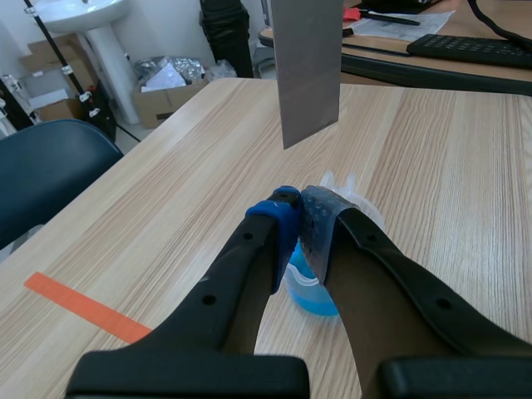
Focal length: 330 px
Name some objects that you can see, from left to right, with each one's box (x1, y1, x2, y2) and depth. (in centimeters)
1. dark blue chair: [0, 120, 123, 249], 51.4 cm
2. orange tape strip: [24, 273, 151, 343], 31.8 cm
3. black tripod stand: [24, 0, 140, 142], 194.8 cm
4. cardboard box: [27, 33, 98, 81], 195.9 cm
5. white paper sheet: [28, 89, 69, 110], 189.1 cm
6. white pedestal sink: [35, 0, 139, 125], 183.3 cm
7. cardboard box: [37, 99, 84, 121], 190.7 cm
8. cardboard box: [131, 79, 207, 129], 204.7 cm
9. white paper sheet: [141, 62, 186, 92], 201.9 cm
10. white paper sheet: [350, 11, 454, 42], 70.2 cm
11. black pen: [360, 10, 421, 26], 81.6 cm
12. black keyboard: [406, 34, 532, 69], 53.9 cm

